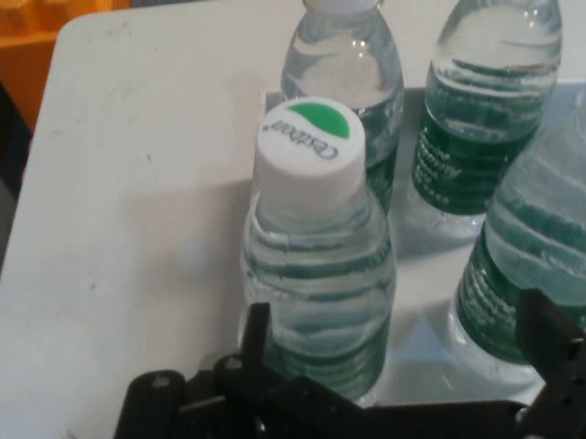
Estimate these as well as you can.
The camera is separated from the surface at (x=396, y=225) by 369 millimeters.
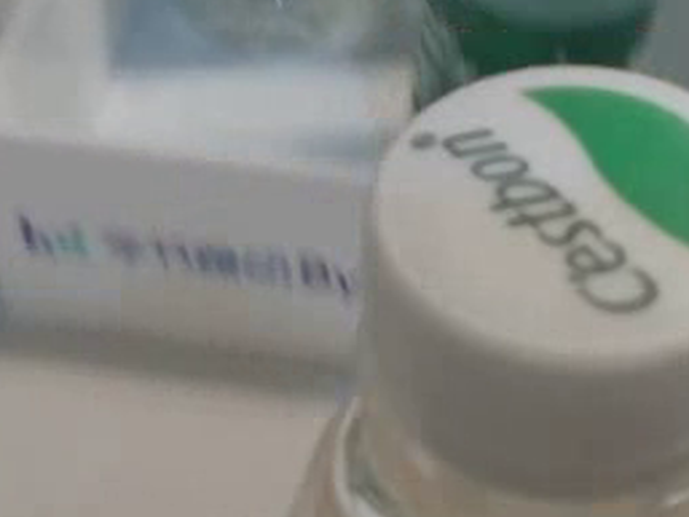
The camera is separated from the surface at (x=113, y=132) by 510 millimeters.
